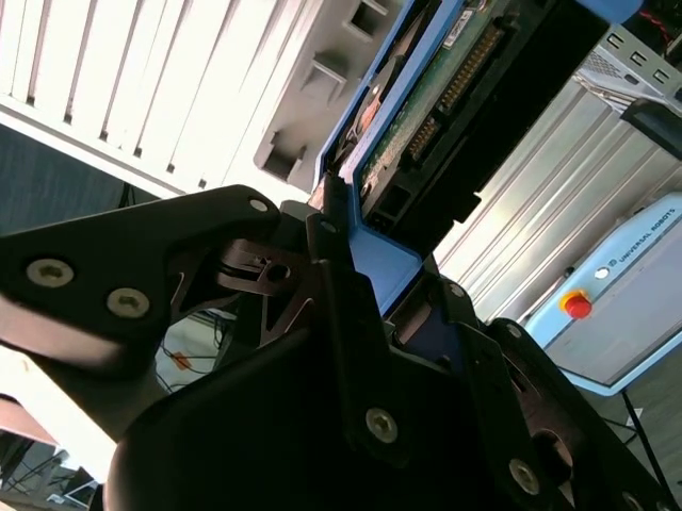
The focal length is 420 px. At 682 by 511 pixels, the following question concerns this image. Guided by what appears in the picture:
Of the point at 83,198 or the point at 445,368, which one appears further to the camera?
the point at 83,198

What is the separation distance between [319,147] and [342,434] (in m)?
0.43

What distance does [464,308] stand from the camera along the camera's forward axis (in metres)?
0.12

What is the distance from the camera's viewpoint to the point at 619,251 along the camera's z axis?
504 mm

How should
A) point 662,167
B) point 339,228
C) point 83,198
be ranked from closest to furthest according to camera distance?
point 339,228, point 662,167, point 83,198

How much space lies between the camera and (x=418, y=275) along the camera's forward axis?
0.14 m

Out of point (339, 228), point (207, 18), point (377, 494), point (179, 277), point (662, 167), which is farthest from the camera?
point (662, 167)

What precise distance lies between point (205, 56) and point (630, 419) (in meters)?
2.27

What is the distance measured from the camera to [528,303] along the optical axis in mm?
598

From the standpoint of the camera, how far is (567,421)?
98mm

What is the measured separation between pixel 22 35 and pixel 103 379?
1.686ft

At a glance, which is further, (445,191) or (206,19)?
(206,19)

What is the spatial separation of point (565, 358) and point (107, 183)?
1.37 meters

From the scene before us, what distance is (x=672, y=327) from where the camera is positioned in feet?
1.93

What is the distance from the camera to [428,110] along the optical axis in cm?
12.3

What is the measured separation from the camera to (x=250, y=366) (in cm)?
7.2

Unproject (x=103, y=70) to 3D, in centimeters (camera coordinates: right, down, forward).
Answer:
(-24.9, -19.2, 44.0)

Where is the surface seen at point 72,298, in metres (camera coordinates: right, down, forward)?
(-0.042, 0.007, 0.066)

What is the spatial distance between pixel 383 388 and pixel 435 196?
7.3 centimetres

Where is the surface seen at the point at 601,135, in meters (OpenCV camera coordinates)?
(0.296, -0.133, 0.473)

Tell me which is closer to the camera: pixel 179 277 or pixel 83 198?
pixel 179 277

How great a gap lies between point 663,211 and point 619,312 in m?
0.16

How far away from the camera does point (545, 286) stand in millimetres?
582
